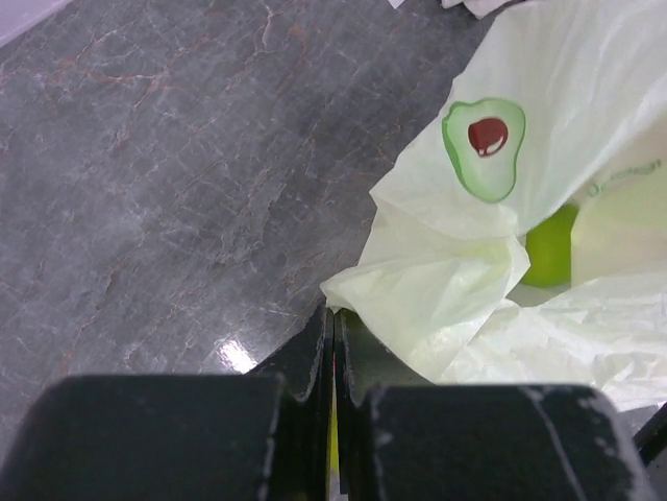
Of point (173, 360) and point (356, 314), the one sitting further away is point (173, 360).
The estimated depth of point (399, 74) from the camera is 41.4cm.
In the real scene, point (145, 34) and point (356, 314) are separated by 38.2cm, point to point.
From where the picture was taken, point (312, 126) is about 39.9cm away.
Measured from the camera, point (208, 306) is 38.2cm away.
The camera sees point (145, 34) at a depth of 37.5cm.
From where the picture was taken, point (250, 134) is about 39.0cm away.
